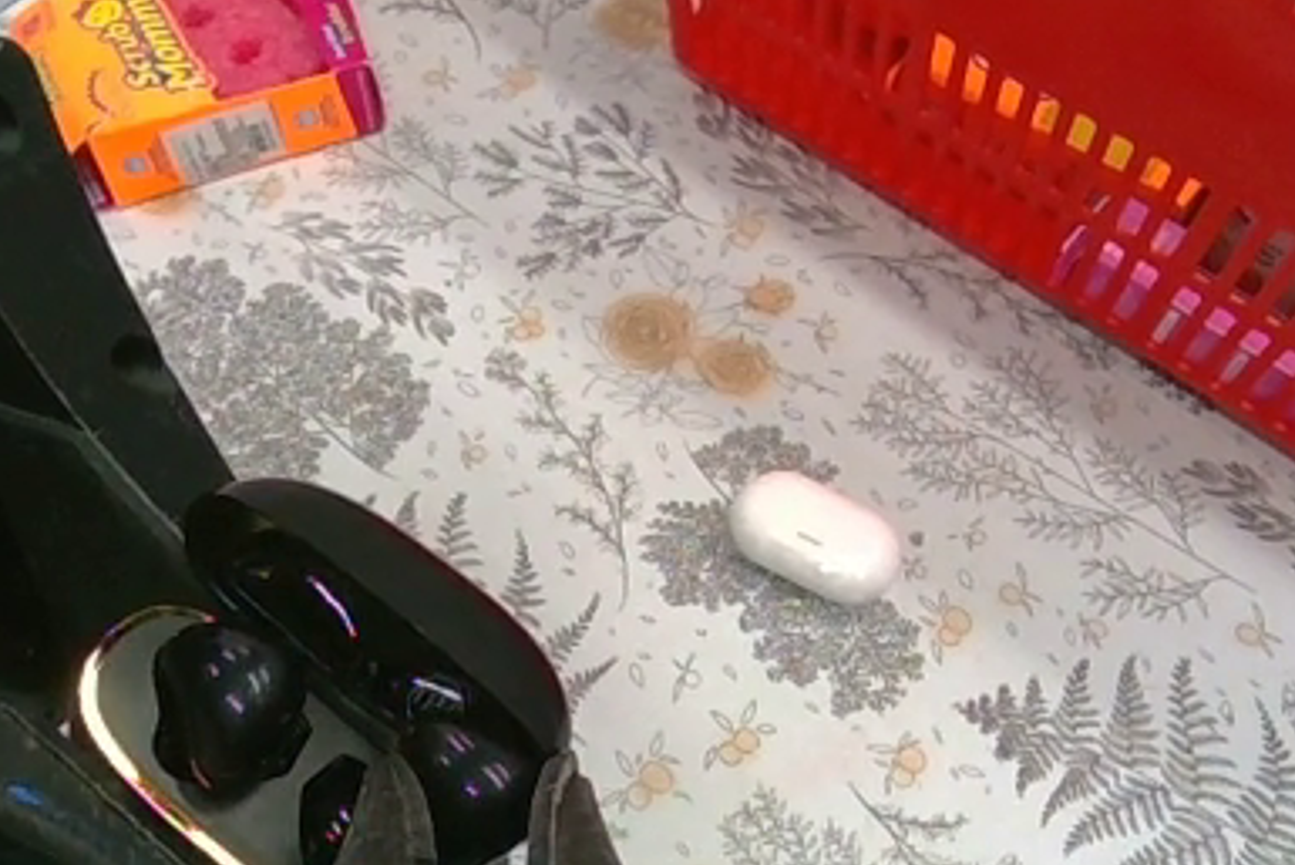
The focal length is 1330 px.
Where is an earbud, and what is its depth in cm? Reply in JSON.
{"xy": [237, 732], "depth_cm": 14.7}
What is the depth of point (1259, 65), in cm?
39.5
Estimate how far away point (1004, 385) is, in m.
0.547
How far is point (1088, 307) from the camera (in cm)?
53.7
